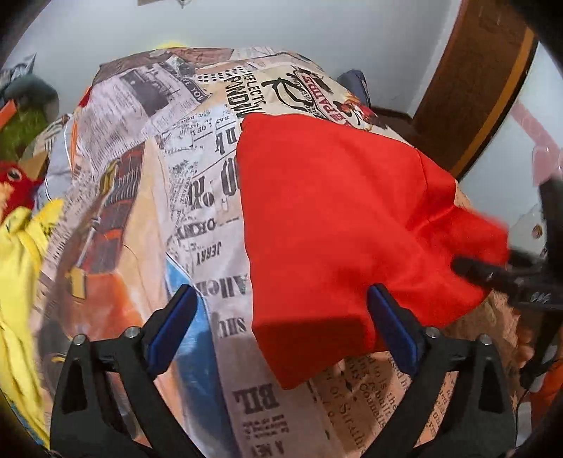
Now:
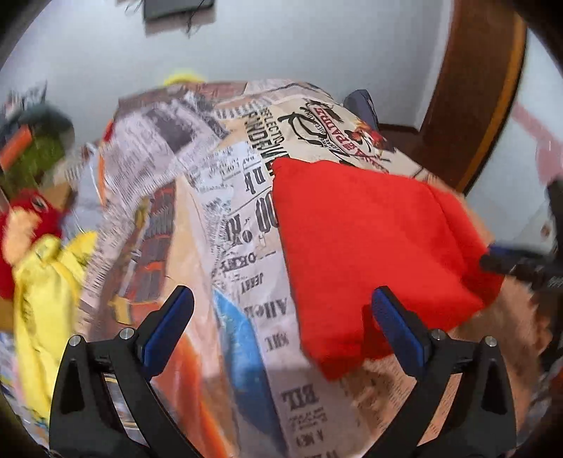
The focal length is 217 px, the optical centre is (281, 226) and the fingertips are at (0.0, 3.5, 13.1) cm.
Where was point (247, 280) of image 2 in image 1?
[203, 250]
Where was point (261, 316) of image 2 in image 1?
[216, 294]
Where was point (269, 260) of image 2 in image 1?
[230, 227]
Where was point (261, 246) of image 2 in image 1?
[223, 211]
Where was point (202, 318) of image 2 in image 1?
[155, 293]
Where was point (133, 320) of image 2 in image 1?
[87, 293]
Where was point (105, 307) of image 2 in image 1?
[62, 278]
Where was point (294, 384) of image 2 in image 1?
[250, 382]
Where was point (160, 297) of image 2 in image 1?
[116, 268]
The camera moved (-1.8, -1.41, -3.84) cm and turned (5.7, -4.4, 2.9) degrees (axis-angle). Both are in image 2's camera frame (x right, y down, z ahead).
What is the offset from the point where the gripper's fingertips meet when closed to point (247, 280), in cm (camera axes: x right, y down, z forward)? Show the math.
Same point in image 1: (203, 250)
Lens distortion: too large to triangulate
Depth by eye ≈ 22.4 cm
Right of the camera ≈ -3.6 cm
Down from the camera ≈ 5.7 cm
Offset = (right, down, depth) - fingertips = (-3.6, 5.7, 22.4) - (0.0, 3.5, 13.1) = (-3.6, 2.2, 9.3) cm
Would the fingertips close on that exact spot? no
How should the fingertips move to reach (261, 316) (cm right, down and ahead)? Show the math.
Same point in image 1: (216, 294)
Lens distortion: too large to triangulate
Depth by eye ≈ 19.7 cm
Right of the camera ≈ -1.9 cm
Down from the camera ≈ 8.7 cm
Offset = (right, down, depth) - fingertips = (-1.9, 8.7, 19.7) - (0.0, 3.5, 13.1) = (-1.9, 5.2, 6.6) cm
Would the fingertips close on that exact spot? no
